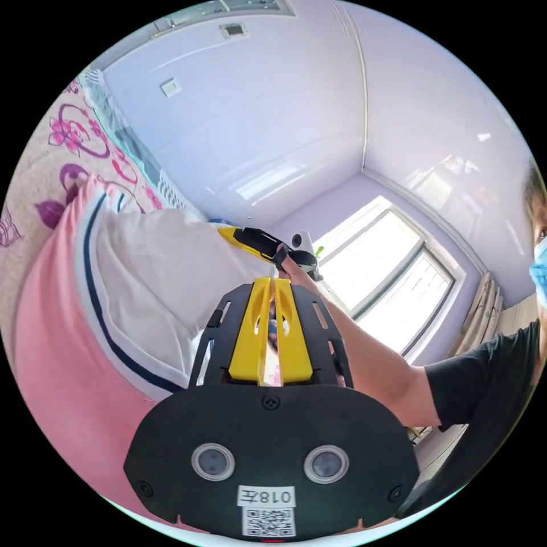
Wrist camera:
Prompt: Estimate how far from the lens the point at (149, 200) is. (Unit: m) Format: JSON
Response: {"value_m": 0.38}

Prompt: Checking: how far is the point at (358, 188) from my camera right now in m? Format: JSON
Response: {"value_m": 1.77}

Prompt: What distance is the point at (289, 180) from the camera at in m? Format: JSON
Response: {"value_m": 1.42}

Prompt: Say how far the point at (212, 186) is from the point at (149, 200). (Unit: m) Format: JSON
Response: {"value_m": 0.85}

